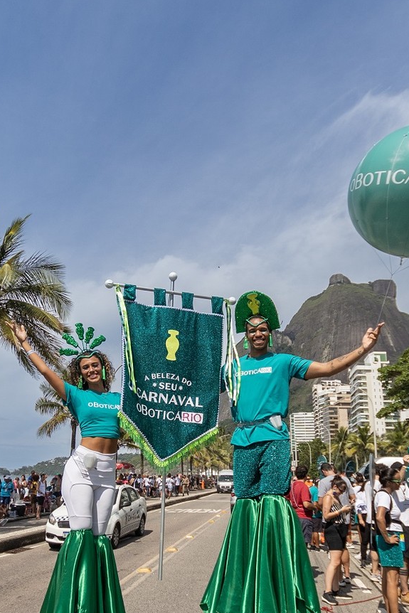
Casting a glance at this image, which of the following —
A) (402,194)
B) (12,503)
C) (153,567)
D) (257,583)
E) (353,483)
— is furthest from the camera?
(12,503)

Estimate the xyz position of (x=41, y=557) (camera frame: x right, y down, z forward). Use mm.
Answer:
(-3340, 5166, 10510)

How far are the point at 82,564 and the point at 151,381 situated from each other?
131 cm

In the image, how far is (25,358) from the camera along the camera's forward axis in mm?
17133

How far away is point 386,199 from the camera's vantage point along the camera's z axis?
6135 millimetres

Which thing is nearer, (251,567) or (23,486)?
(251,567)

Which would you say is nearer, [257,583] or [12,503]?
[257,583]

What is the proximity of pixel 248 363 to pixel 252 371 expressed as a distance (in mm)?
108

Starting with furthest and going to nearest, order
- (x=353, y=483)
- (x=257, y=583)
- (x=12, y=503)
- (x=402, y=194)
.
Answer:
(x=12, y=503)
(x=353, y=483)
(x=402, y=194)
(x=257, y=583)

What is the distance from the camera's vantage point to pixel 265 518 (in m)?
3.20

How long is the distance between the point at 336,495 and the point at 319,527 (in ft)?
10.5

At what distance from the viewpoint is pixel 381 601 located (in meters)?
7.35

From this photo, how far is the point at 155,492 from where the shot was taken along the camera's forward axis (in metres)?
39.1

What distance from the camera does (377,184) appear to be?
244 inches

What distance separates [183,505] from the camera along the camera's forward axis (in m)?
30.3

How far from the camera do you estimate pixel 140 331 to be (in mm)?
3915

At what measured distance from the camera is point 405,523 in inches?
264

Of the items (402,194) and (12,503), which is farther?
(12,503)

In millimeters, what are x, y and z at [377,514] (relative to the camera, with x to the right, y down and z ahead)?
(2032, 2468, 6333)

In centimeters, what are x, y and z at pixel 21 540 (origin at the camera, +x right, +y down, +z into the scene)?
(-454, 581, 1273)

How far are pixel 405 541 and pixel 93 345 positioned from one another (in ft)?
17.6

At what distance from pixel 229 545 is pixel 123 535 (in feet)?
38.1

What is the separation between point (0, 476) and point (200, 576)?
49.4 ft
